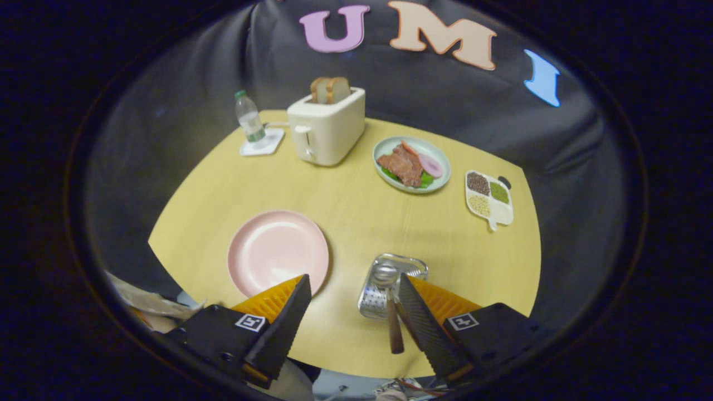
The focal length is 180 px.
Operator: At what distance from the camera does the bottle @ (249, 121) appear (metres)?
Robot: 0.39 m
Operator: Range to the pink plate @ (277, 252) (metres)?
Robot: 0.31 m
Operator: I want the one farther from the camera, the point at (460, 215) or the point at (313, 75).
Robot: the point at (313, 75)
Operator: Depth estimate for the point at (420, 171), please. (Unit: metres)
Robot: 0.39 m
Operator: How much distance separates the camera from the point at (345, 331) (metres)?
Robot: 0.24 m
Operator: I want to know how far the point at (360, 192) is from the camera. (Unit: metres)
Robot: 0.40 m
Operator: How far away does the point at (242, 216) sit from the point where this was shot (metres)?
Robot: 0.36 m
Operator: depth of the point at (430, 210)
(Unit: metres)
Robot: 0.38 m
